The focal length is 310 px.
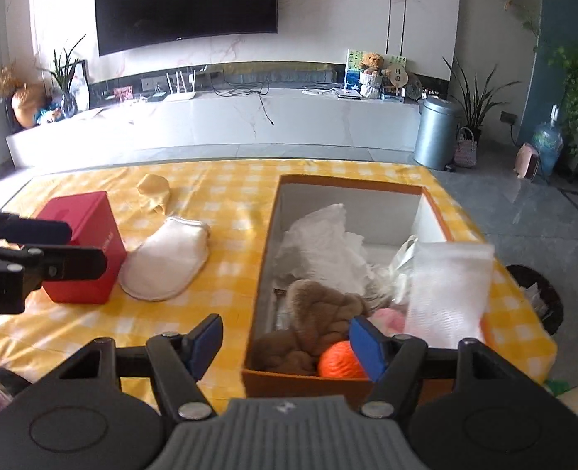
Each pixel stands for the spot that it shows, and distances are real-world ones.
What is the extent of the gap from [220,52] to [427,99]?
1.271 meters

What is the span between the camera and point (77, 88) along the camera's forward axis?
1.699 metres

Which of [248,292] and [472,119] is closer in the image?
[248,292]

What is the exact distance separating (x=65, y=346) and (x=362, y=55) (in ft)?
6.502

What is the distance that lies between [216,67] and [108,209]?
1.726 metres

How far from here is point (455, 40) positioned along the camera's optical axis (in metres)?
1.528

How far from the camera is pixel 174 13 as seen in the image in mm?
1423

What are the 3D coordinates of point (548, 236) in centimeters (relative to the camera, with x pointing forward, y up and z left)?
(116.7, 0.8, -131.0)

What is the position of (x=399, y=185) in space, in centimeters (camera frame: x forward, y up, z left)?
(41.5, 7.0, -15.4)

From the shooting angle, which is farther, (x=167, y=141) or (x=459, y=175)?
(x=167, y=141)

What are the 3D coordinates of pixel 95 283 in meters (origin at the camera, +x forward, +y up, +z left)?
(0.347, -0.061, 0.252)

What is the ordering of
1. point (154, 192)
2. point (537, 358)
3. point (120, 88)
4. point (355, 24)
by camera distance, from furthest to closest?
point (120, 88)
point (355, 24)
point (154, 192)
point (537, 358)

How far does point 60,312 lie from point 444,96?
7.347 ft

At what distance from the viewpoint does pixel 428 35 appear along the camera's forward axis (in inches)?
60.66

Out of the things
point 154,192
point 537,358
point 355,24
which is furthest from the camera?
point 355,24

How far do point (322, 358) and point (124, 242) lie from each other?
40.2cm

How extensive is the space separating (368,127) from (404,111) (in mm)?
246

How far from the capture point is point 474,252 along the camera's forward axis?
0.879ft

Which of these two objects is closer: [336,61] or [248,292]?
[248,292]

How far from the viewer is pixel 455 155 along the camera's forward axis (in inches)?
65.24

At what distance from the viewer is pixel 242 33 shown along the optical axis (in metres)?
1.532

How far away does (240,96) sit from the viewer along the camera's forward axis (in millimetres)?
1651

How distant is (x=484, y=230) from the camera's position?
118.9 cm
